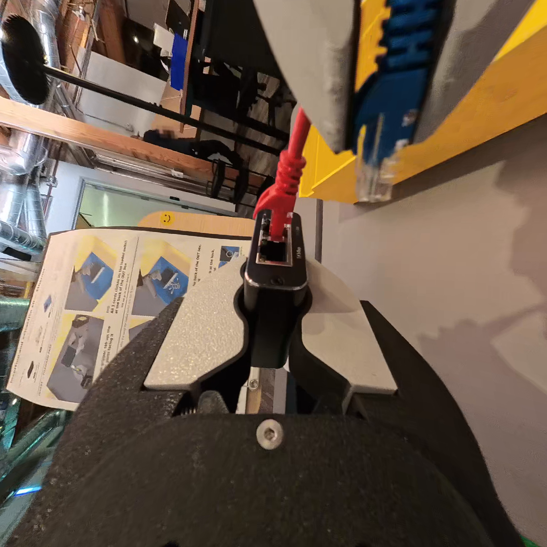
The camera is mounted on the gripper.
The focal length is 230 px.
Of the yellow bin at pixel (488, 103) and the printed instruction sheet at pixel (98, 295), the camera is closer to the yellow bin.
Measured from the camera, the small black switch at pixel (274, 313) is 8.4 centimeters away.
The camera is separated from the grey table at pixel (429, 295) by 26.6 centimeters.
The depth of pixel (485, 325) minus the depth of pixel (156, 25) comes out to -146.2 centimeters.
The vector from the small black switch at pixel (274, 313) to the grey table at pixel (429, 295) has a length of 25.6 centimeters.
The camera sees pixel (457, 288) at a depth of 24.1 centimeters.
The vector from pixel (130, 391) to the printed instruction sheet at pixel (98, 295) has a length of 39.3 centimeters.
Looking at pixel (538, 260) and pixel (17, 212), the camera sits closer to pixel (538, 260).
